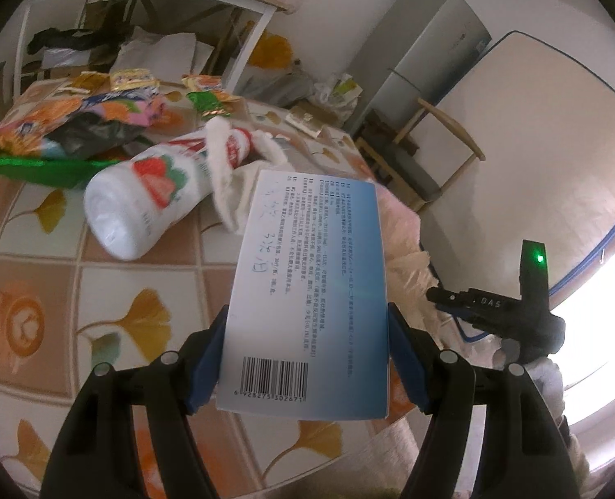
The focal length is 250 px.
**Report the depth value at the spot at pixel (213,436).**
I'd say 4.4 inches.

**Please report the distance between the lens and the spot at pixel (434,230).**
It's roughly 55.7 inches from the lens.

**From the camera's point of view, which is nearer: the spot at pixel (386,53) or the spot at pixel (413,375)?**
I'd say the spot at pixel (413,375).

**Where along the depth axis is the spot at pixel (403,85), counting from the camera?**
Around 57.0 inches.

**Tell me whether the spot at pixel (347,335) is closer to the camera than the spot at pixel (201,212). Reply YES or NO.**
YES

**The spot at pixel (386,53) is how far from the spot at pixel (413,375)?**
~81.1 inches

